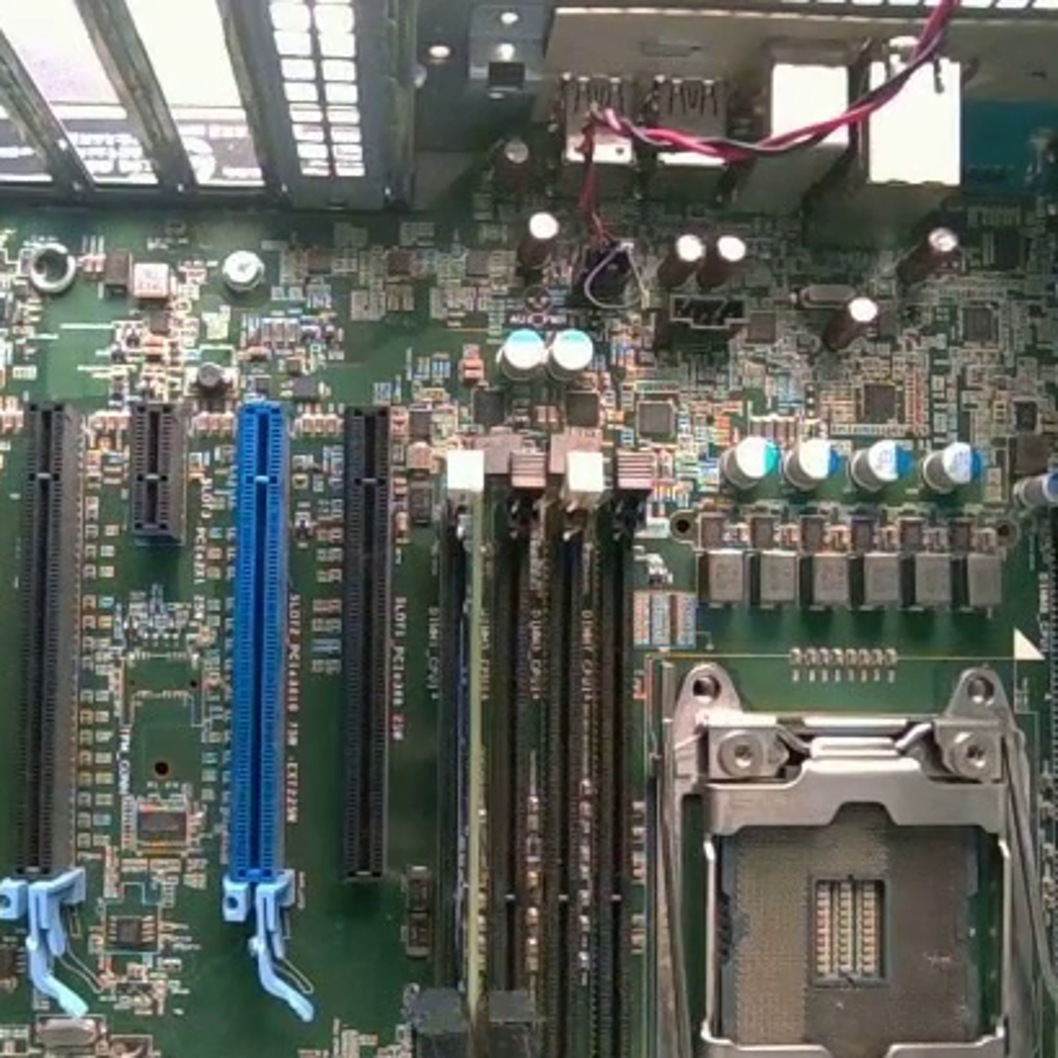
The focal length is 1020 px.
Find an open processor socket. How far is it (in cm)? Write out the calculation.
Position in the image: (852, 906)
Edges: (657, 930), (1040, 921)
Size in the image = √((1040 - 657)² + (930 - 921)²) = 383 px
Physical size ≈ 7.7 cm
Depth = focal length · physical size / size in the image = 1020 · 7.7 / 383 = 20.5 cm
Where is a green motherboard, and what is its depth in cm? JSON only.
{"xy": [182, 668], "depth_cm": 20.3}
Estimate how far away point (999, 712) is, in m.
0.207
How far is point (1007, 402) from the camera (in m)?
0.211
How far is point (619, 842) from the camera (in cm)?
20.2
